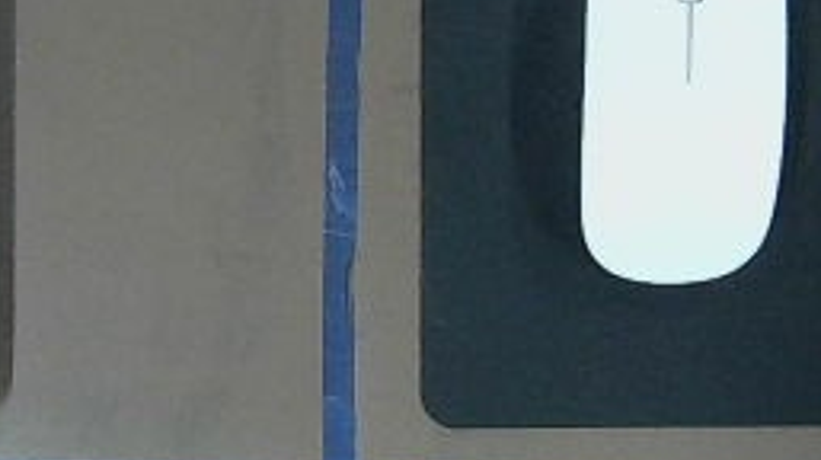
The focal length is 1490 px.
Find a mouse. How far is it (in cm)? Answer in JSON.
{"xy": [682, 78], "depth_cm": 41.9}
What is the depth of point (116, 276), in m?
0.446
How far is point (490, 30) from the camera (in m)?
0.438
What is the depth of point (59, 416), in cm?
45.2
